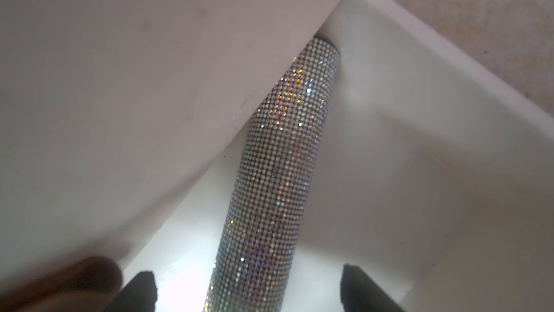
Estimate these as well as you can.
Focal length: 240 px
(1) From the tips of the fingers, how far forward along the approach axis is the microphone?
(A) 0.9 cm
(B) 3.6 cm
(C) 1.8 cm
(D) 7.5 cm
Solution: (B) 3.6 cm
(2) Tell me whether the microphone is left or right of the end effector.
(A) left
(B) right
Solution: (B) right
